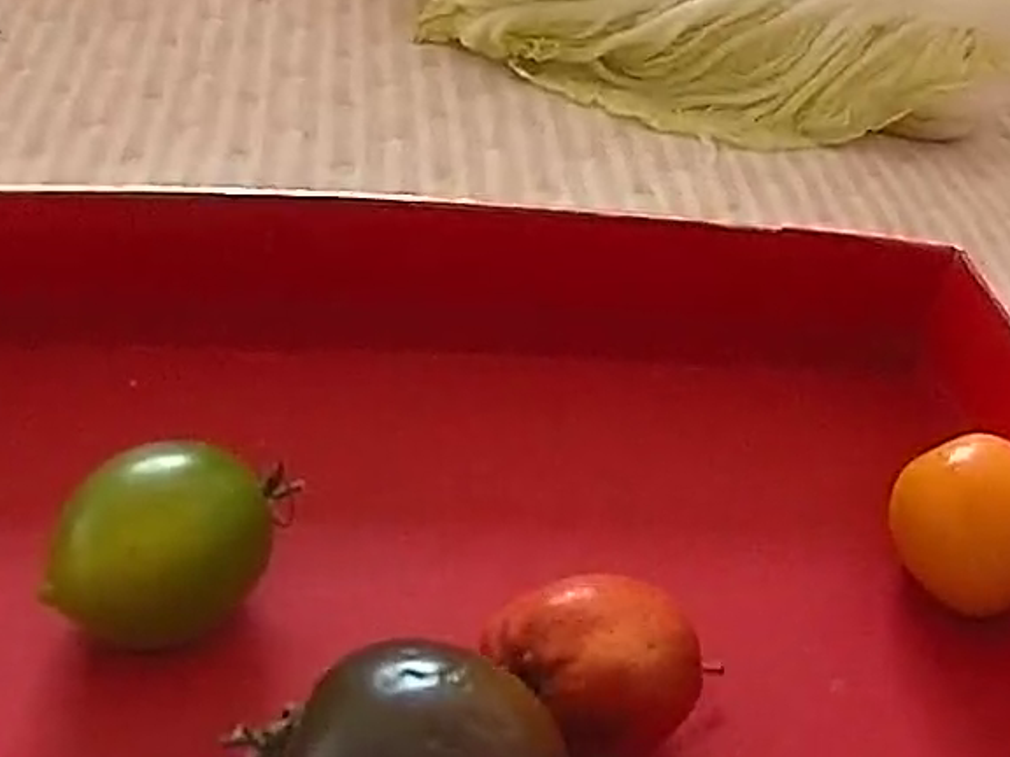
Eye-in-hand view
Interpolating halfway from the green tomato @ (165, 535) toward the orange tomato @ (974, 510), is the new point to the right or left of where you started?
Answer: right
If the camera were centred on the orange tomato @ (974, 510) and should pan to centre the green tomato @ (165, 535), which pan direction would be an error, right or left?
Answer: right
